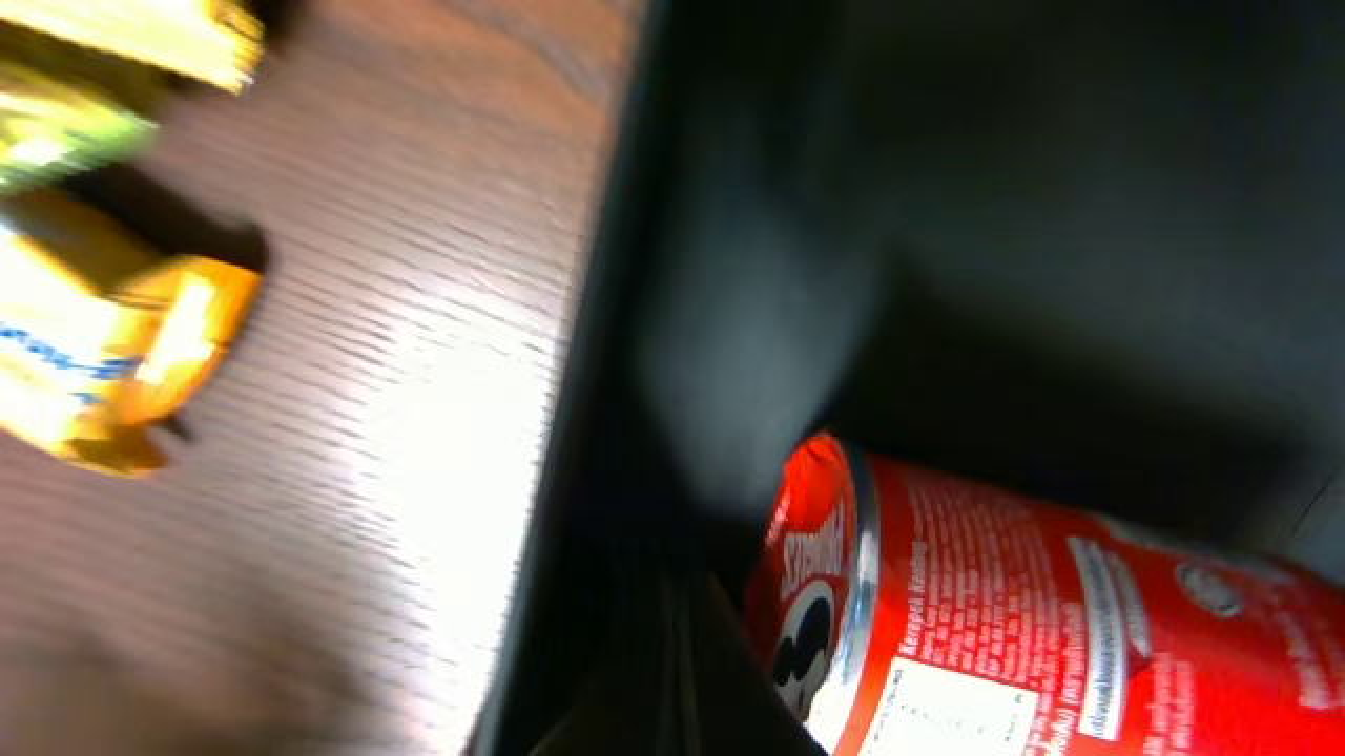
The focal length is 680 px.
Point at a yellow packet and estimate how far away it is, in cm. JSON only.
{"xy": [122, 316], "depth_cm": 13.9}
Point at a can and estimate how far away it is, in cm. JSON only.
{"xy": [988, 622], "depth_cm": 11.0}
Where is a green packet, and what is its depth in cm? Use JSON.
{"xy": [80, 95], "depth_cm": 12.2}
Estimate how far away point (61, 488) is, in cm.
18.4
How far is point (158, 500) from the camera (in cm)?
18.3
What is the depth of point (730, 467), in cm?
16.9
